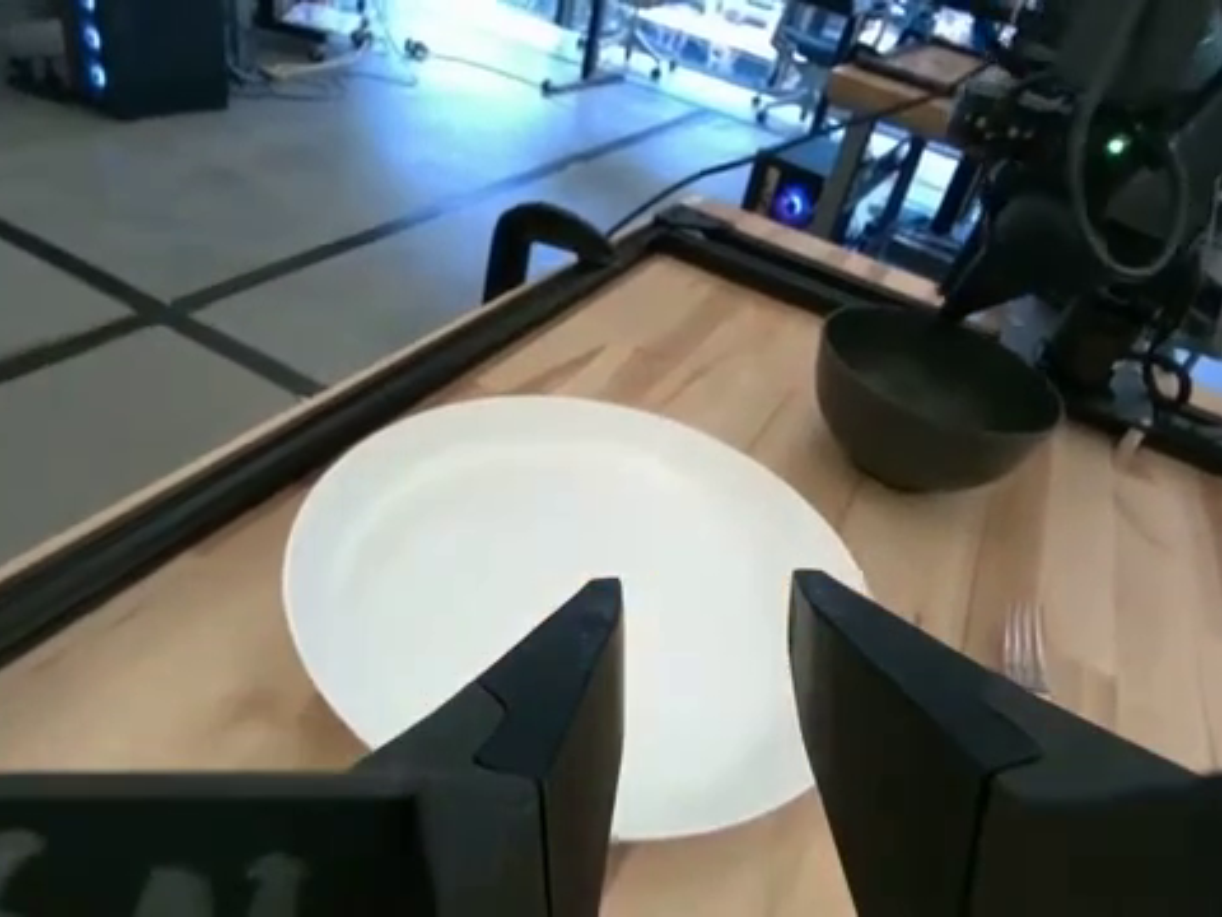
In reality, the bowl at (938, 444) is 14.2 centimeters wide.
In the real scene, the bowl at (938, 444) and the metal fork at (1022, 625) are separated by 10.4 centimeters, point to point.
